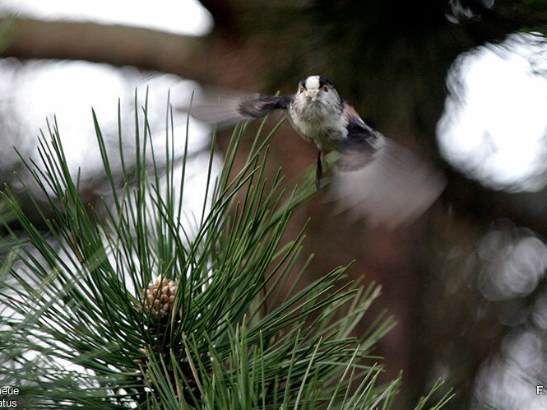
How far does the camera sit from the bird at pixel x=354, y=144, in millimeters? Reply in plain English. Roughly 768 millimetres.
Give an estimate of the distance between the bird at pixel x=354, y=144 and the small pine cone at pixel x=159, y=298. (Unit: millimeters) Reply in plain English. Around 206 millimetres, point to point.
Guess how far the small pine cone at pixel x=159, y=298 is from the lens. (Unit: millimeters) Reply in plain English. 635 millimetres or so.
